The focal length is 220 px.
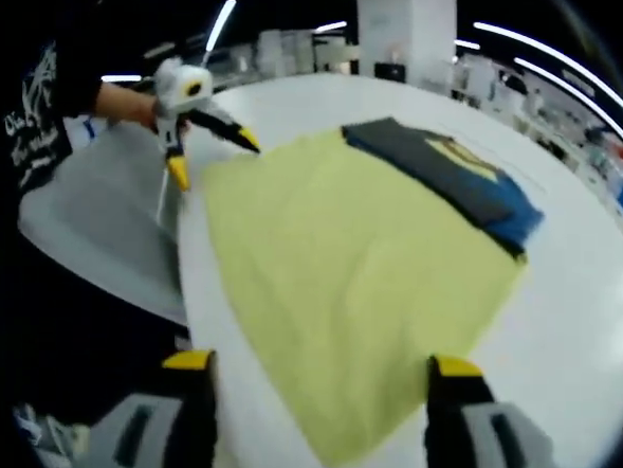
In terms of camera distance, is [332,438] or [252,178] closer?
[332,438]

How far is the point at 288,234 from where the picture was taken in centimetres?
19.5

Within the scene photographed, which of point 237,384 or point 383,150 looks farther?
point 383,150

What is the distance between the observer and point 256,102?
0.690 meters

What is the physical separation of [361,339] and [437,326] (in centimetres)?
5.4

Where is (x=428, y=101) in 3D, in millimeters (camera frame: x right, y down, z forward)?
(469, -557, 699)

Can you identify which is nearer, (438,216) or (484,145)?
(438,216)

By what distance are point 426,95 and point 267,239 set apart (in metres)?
1.073

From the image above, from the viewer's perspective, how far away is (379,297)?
0.475 feet

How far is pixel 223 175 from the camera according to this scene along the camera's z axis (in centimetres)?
29.0

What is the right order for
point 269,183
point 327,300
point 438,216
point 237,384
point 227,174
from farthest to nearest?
point 227,174, point 269,183, point 438,216, point 327,300, point 237,384

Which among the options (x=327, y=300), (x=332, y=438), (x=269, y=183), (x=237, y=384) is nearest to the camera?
(x=332, y=438)

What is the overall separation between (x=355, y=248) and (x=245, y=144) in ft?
0.797

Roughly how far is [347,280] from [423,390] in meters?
0.094

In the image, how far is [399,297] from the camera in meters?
0.143

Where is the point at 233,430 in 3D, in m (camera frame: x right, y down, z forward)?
(-0.048, 0.113, 0.085)

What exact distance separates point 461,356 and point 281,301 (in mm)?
131

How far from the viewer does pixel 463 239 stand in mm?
175

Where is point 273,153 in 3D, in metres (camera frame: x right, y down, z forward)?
(-0.059, -0.125, 0.323)

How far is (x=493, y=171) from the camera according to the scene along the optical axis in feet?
0.884

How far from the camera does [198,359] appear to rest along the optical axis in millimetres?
83

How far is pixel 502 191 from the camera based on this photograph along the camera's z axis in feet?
0.755

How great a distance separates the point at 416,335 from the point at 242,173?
27.4 cm
